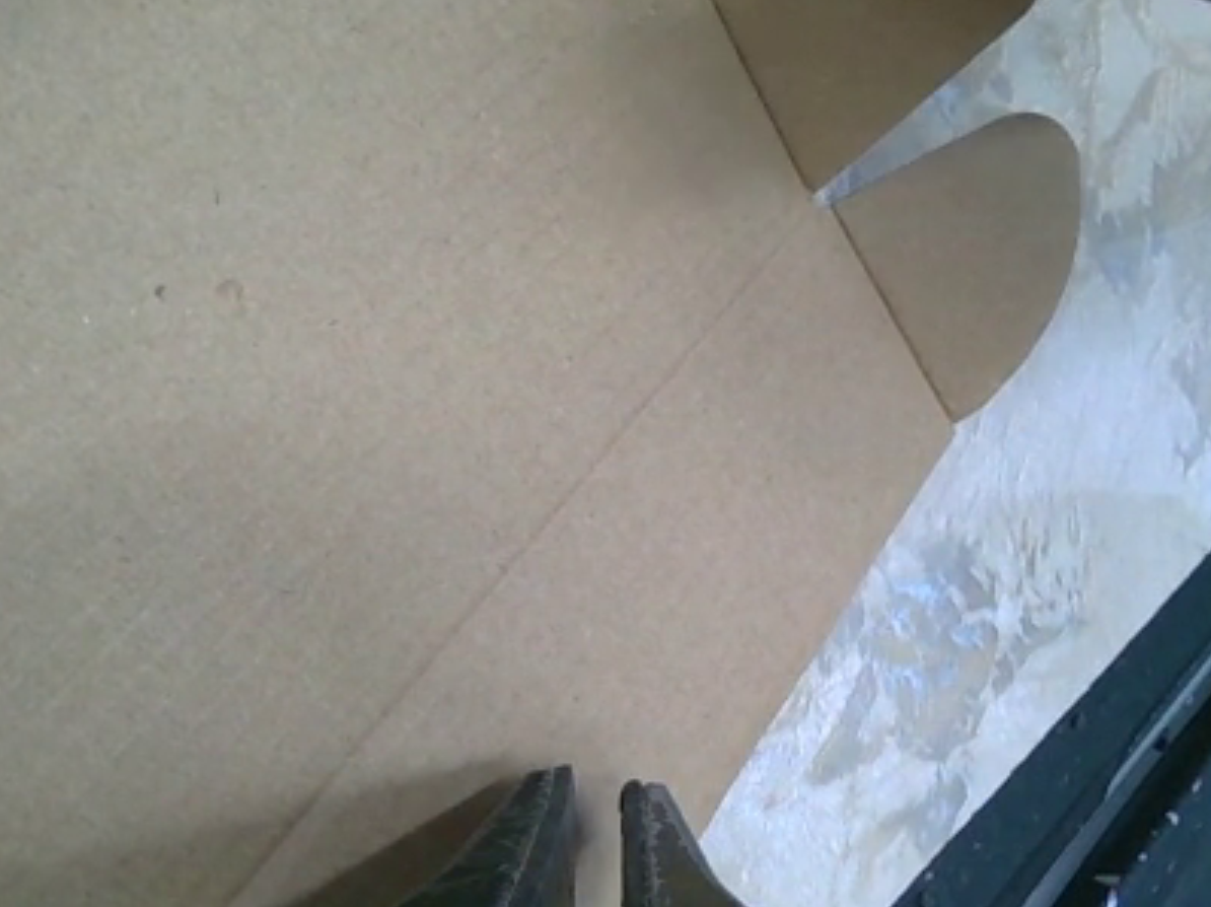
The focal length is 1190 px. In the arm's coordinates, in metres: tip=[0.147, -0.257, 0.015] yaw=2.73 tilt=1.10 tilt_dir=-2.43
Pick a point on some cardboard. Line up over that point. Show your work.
Cardboard: pixel (287, 375)
Going straight down, the gripper lands at: (584, 807)
Gap right in the picture ≈ -0.040 m
Gap up in the picture ≈ 0.049 m
Picture right, in the arm's axes = (cos(yaw), sin(yaw)) = (cos(2.73), sin(2.73)) = (-0.916, 0.400)
Picture up, in the arm's axes = (-sin(yaw), cos(yaw)) = (-0.400, -0.916)
Move = gap right * picture right + gap up * picture up = -0.040 * (-0.916, 0.400) + 0.049 * (-0.400, -0.916) = (0.017, -0.061) m
New position = tip + move = (0.147, -0.257) + (0.017, -0.061) = (0.164, -0.318) m
Length of the move = sqrt(0.017^2 + (-0.061)^2) = 0.063 m
Lined up before moving (within 0.02 m)? 0.063 >= 0.02, so no
